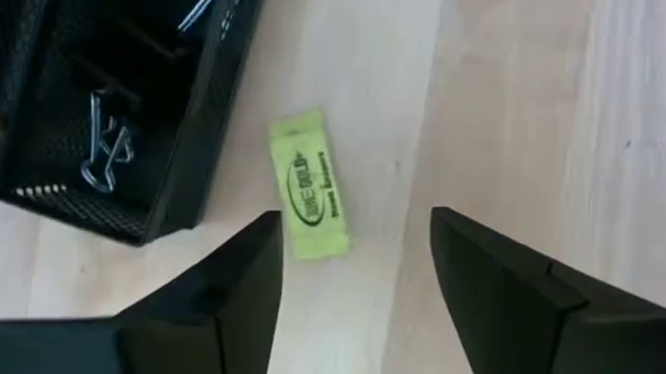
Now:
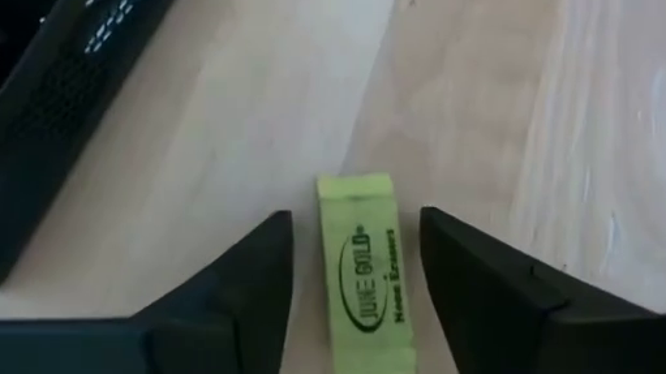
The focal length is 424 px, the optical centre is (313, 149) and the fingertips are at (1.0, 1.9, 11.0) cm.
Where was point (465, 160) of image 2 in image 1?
[532, 70]
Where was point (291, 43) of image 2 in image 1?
out of view
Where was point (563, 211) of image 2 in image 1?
[625, 96]
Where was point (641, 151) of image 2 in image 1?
out of view
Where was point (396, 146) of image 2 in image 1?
[470, 68]
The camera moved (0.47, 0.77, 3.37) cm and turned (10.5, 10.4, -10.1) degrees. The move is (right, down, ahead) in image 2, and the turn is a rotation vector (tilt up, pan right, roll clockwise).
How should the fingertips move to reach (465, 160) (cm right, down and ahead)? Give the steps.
Same point in image 1: (532, 70)
Lens distortion: small
Without the rotation = (532, 70) rotated by (-10.5, -10.4, 10.1) degrees = (444, 181)
Disparity in x = 444 - 465 = -21 px
Pixels from centre = 444 - 313 = 131 px
Depth = (focal length * move right - pixels from centre * move ahead) / disparity = (424 * 0.47 - 131 * 3.37) / (-21) = (199.28 - 441.47) / (-21) = -242.19 / (-21) = 11.5 cm
Right of the camera = (x - centre x) * depth / focal length = (465 - 313) * 11.5 / 424 = 4.1 cm
Down from the camera = (y - centre y) * depth / focal length = (160 - 149) * 11.5 / 424 = 0.3 cm
Offset = (right, down, depth) - fingertips = (4.1, 0.3, 11.5) - (1.0, 1.9, 11.0) = (3.1, -1.6, 0.5) cm
Between the fingers? maybe
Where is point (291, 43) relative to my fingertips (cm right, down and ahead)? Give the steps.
Same point in image 1: out of view, so can't triangulate
Depth by eye: about 12.1 cm
Right of the camera = (x - centre x) * depth / focal length = (291 - 313) * 12.1 / 424 = -0.6 cm
Down from the camera = (y - centre y) * depth / focal length = (43 - 149) * 12.1 / 424 = -3.0 cm
Offset = (right, down, depth) - fingertips = (-0.6, -3.0, 12.1) - (1.0, 1.9, 11.0) = (-1.6, -4.9, 1.1) cm
Between the fingers? no
